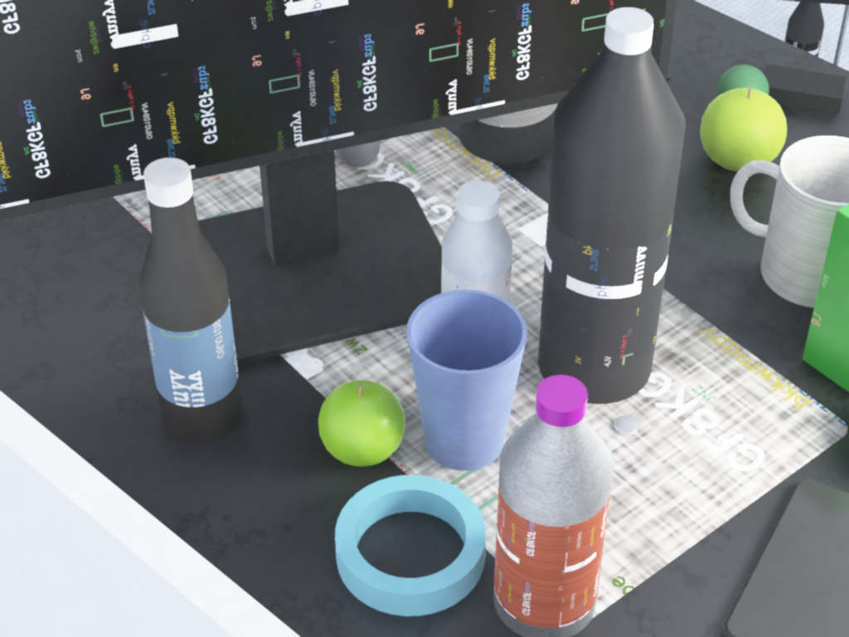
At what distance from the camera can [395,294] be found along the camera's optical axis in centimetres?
127.3

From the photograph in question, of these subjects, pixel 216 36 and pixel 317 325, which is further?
pixel 317 325

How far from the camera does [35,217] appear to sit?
1358mm

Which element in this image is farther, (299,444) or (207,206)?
(207,206)

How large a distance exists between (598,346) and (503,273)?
0.087 meters

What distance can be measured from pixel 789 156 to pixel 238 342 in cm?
45.6

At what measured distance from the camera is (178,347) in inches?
43.46

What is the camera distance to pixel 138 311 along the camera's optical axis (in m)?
1.275

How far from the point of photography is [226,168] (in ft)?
3.943

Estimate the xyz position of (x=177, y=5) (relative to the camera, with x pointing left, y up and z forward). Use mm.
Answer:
(170, 214, 1093)

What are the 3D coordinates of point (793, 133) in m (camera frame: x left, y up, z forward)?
(-0.333, 0.166, 1.440)

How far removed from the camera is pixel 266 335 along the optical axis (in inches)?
48.82

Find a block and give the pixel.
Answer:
(805, 89)

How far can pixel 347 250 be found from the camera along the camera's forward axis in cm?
131.2

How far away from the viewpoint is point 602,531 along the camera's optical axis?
99.6 cm

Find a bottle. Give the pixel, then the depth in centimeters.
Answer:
(187, 313), 108.2 centimeters

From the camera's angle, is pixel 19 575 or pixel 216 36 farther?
pixel 216 36

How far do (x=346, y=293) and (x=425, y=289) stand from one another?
63 millimetres

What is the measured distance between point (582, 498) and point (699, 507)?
204 mm
